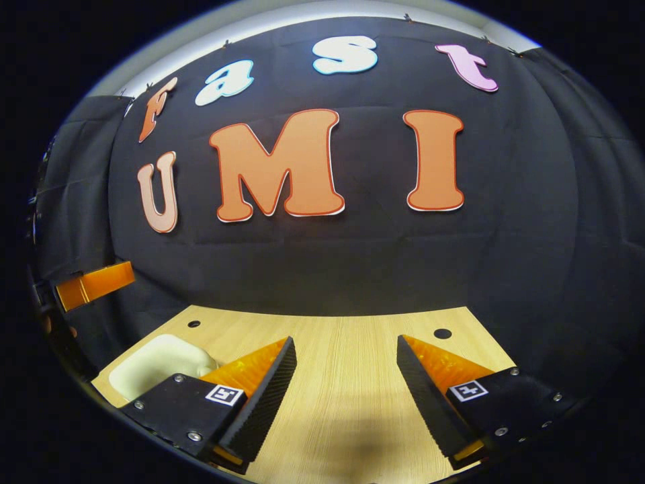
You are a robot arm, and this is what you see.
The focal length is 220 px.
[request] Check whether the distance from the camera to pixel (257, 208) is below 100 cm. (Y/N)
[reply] Y
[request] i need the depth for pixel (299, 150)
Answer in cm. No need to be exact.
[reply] 48 cm
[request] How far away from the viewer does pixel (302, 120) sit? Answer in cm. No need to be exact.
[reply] 46 cm
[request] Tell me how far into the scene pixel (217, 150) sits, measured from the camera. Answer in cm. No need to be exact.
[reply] 51 cm
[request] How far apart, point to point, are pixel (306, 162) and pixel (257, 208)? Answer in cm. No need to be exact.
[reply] 18 cm
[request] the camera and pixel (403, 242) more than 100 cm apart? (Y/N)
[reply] N
